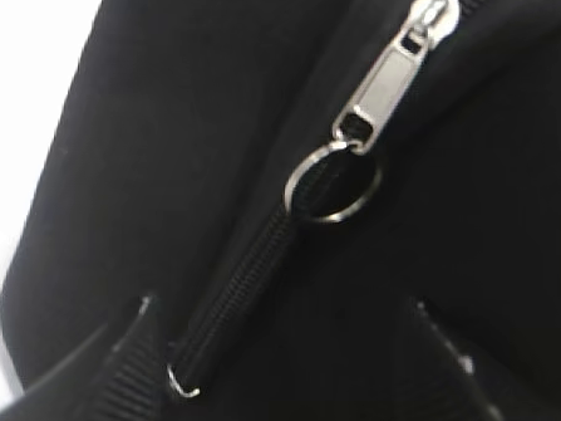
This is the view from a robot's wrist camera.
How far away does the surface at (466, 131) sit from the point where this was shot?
Maybe 11.2 cm.
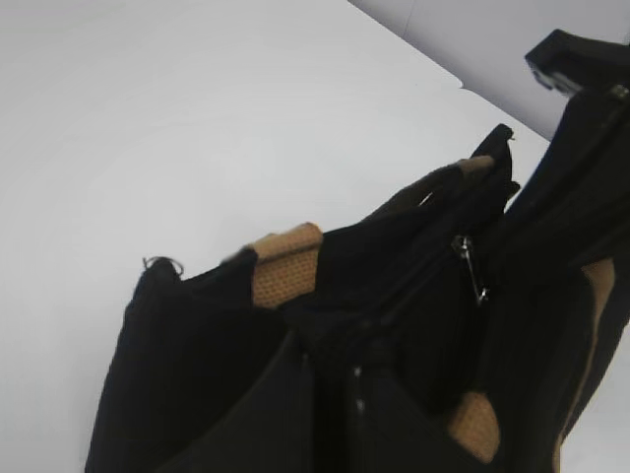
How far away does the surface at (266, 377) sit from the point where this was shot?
Maybe 8.7 cm.
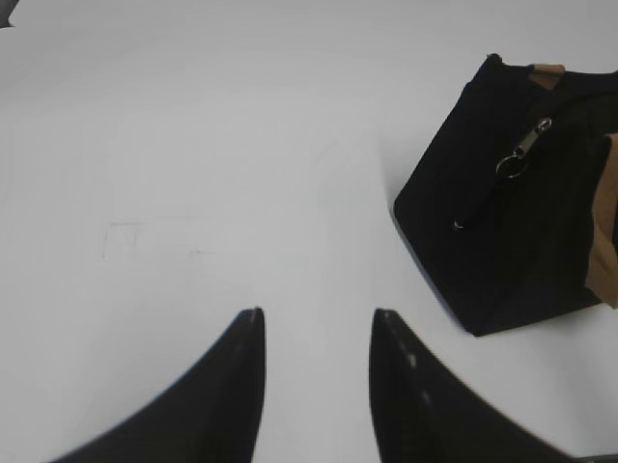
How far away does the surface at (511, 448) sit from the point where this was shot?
Maybe 6.4 cm.
